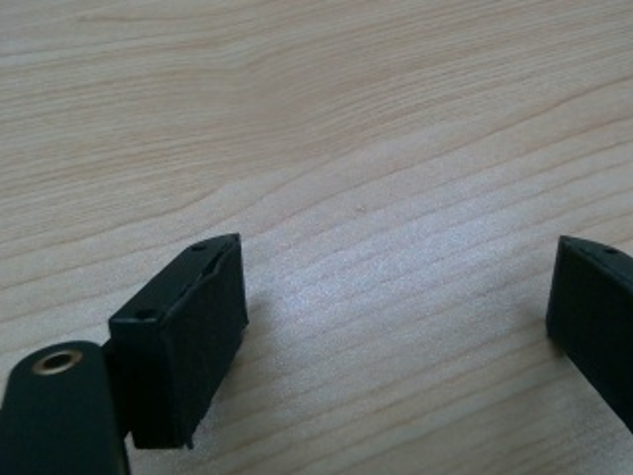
- distance from camera to the spot at (618, 183): 5 inches
- point-to-point distance the spot at (556, 317)–the spot at (337, 329): 2 inches
- est. distance the spot at (155, 240) to the spot at (618, 183): 5 inches
- the spot at (337, 329) depth (from camera): 4 inches
- the spot at (155, 240) depth (from camera): 5 inches
